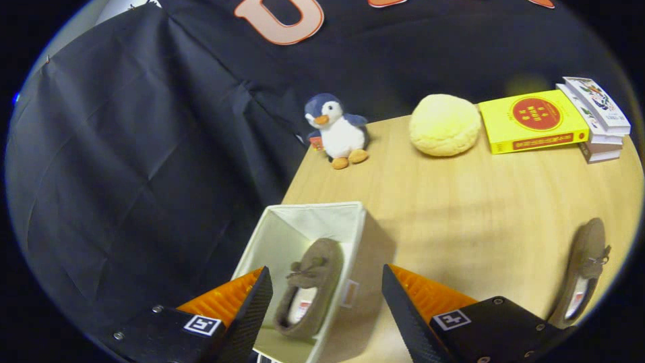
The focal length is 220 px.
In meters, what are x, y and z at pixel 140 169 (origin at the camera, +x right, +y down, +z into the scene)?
(-0.642, -0.046, 0.585)

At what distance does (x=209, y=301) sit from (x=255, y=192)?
96.5 cm

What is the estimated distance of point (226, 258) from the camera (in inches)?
31.73

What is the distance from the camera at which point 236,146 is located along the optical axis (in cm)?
92.9

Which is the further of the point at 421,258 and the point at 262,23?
the point at 262,23

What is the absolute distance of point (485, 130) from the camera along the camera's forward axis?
1.420ft

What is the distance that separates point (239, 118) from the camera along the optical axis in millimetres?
891

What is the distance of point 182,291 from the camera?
62.1 centimetres

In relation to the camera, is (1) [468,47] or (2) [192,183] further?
(2) [192,183]

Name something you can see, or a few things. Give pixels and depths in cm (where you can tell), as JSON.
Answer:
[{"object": "wooden table", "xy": [468, 212], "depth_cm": 35.3}, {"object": "yellow book", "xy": [531, 123]}, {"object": "open storage box", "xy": [353, 225]}, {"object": "stacked books", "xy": [597, 117]}]

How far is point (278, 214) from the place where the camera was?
392mm

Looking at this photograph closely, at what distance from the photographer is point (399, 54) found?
0.532 metres

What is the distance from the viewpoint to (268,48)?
27.01 inches

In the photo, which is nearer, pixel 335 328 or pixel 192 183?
pixel 335 328

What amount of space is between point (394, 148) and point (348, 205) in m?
0.359

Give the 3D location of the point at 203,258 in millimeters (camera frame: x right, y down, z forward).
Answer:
(-463, 342, 727)

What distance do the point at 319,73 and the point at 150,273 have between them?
1046mm

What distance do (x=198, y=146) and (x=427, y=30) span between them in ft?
2.987
